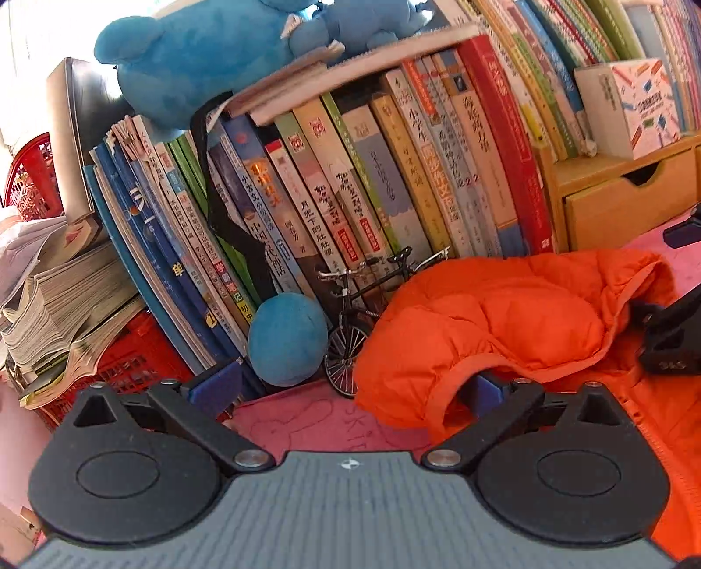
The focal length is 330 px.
Does the blue ball measure narrower than 2.6 cm? Reply YES or NO.
Answer:
NO
Work out the camera-relative left/right, up/down and forward/back move that takes the blue ball at (288, 336) to the spot where the red plastic crate at (139, 358) is. (Unit: centimeters) A rough figure will do.
Answer:
left by 15; down by 3; forward by 2
